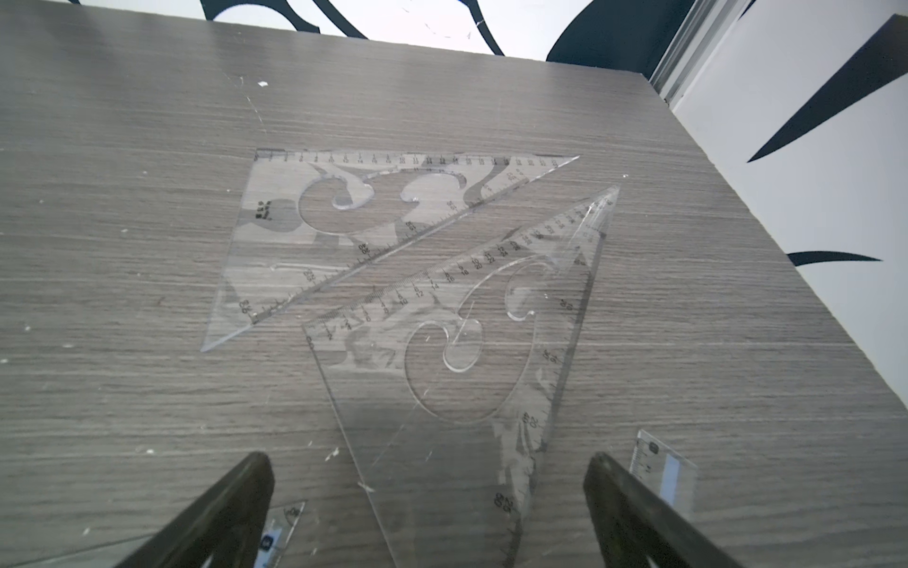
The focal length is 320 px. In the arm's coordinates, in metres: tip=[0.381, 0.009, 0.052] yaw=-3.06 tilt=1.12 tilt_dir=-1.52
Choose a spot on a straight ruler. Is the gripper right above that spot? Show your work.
Straight ruler: at (663, 471)
Going straight down, the gripper lands at: (433, 487)
Error right in the picture ≈ 0.099 m
Error up in the picture ≈ 0.008 m
Picture right, in the arm's axes = (cos(yaw), sin(yaw)) = (cos(-3.06), sin(-3.06)) = (-0.997, -0.082)
Picture up, in the arm's axes = (-sin(yaw), cos(yaw)) = (0.082, -0.997)
Move = error right × picture right + error up × picture up = 0.099 × (-0.997, -0.082) + 0.008 × (0.082, -0.997) = (-0.098, -0.016) m
Goal = tip + move = (0.381, 0.009) + (-0.098, -0.016) = (0.283, -0.007) m
Length of the move = √((-0.098)² + (-0.016)²) = 0.099 m
Lined up (within 0.02 m)? 0.099 ≥ 0.02, so no
